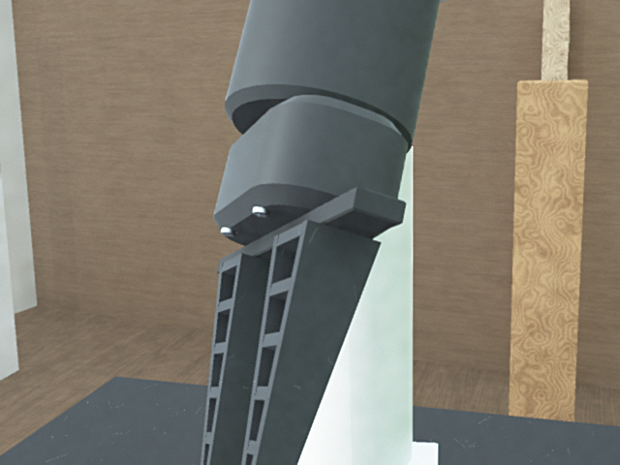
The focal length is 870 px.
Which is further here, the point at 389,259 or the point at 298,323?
the point at 389,259

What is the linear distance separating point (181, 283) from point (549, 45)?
2.200 metres

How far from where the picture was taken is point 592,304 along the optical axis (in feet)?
11.733

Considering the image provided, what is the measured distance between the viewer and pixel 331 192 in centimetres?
23.0

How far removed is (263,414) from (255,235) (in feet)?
0.229

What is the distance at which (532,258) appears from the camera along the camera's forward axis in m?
2.027

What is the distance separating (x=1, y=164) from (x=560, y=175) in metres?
3.517

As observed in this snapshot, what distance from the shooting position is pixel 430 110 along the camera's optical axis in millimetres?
3734

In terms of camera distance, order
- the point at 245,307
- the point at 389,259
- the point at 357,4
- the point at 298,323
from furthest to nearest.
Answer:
the point at 389,259 → the point at 245,307 → the point at 357,4 → the point at 298,323

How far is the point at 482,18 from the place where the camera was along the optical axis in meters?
3.562

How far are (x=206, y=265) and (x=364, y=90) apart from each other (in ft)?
13.798

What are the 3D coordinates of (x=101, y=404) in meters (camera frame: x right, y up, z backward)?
(-0.303, -0.250, -1.266)

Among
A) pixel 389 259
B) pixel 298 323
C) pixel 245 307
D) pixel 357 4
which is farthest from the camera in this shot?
pixel 389 259

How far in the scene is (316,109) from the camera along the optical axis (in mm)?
234

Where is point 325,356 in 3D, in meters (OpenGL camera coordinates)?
(0.004, -0.032, -0.222)

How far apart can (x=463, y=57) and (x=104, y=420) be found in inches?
109.12

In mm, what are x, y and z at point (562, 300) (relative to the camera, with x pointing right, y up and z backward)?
(586, -159, -2026)

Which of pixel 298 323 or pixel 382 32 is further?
pixel 382 32

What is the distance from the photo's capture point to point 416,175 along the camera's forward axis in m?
3.818

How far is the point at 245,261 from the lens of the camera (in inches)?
10.77

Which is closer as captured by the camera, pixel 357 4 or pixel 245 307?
pixel 357 4

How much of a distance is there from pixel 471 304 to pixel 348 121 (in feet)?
12.012

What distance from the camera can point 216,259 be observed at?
4377mm
